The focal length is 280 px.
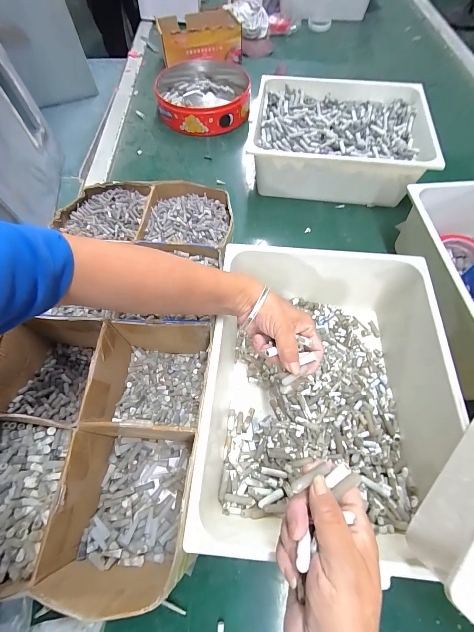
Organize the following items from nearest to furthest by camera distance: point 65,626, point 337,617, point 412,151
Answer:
point 337,617
point 65,626
point 412,151

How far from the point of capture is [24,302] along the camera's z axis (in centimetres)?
21.2

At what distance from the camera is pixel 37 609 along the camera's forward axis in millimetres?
321

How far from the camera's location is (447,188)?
18.12 inches

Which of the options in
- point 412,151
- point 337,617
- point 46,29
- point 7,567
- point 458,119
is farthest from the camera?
point 458,119

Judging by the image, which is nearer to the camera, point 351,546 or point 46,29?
point 351,546

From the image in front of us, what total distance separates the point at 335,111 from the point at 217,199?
38.1 centimetres

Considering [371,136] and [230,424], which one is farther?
[371,136]

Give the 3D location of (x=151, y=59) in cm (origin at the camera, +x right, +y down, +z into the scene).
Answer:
(-26.3, -79.2, 87.1)

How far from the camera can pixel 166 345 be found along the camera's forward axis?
41.6 cm

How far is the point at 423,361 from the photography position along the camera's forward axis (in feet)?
1.339

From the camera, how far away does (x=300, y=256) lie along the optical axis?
1.353 feet

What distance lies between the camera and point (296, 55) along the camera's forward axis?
2.887 feet

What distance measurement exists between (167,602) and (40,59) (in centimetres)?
112.1

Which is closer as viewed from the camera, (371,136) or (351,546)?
(351,546)

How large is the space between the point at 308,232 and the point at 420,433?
395mm

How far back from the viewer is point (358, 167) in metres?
0.525

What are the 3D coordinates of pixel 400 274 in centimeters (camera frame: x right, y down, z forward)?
(23.5, -6.0, 40.5)

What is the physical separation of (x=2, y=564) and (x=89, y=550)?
7.6 cm

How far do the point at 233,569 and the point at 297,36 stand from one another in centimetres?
132.6

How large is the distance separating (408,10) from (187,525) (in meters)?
1.470

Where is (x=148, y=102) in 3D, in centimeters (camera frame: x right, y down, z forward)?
(-24.8, -59.8, 78.8)

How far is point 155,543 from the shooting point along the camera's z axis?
12.76 inches
